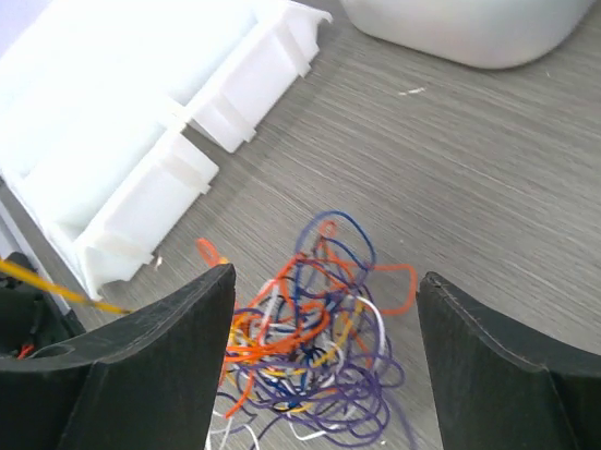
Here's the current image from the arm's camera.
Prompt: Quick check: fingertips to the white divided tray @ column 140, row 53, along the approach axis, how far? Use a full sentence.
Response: To be level with the white divided tray @ column 140, row 53, the gripper must still advance 32.6 cm.

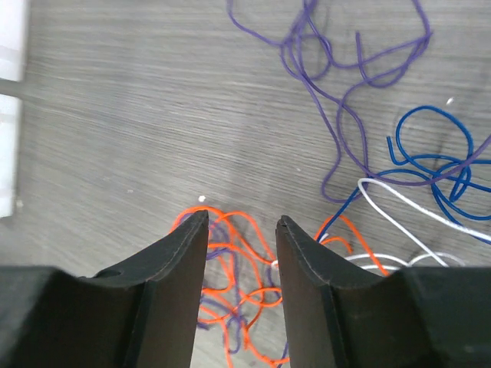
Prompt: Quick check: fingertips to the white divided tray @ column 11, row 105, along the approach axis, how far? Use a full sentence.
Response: To be level with the white divided tray @ column 11, row 105, the gripper must still advance 20.5 cm.

